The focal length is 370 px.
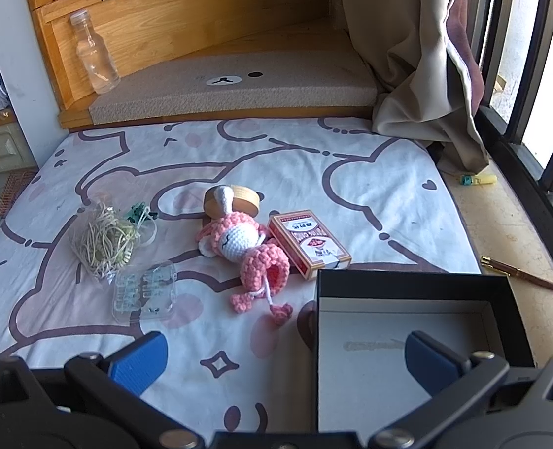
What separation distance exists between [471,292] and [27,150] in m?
0.962

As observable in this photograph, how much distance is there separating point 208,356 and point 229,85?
18.65 inches

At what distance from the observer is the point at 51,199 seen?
521 mm

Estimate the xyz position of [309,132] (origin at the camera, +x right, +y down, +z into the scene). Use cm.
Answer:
(5.5, -15.7, 60.9)

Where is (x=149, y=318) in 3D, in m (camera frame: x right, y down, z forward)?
(-0.134, 0.097, 0.361)

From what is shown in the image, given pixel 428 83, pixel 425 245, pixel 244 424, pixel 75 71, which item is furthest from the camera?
pixel 75 71

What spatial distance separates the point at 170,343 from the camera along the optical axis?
1.115ft

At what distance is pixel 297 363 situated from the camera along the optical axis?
0.322 meters

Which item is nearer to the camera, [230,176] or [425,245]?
[425,245]

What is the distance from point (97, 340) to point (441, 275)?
0.351 metres

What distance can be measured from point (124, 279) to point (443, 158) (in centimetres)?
56.9

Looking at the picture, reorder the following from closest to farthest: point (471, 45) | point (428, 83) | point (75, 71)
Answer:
point (428, 83) → point (471, 45) → point (75, 71)

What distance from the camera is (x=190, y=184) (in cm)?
51.1

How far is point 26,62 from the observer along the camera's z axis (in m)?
0.557

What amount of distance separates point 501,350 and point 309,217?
0.261 meters

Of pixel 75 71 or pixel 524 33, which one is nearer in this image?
pixel 524 33

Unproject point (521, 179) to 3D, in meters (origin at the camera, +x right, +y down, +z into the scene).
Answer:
(0.362, -0.072, 0.456)

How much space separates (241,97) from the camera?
24.17 inches

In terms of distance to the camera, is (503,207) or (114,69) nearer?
(503,207)

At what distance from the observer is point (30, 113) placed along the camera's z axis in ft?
2.104

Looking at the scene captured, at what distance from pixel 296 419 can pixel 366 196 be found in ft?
1.013

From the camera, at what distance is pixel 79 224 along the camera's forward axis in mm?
469

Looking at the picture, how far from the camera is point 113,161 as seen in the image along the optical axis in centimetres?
57.9
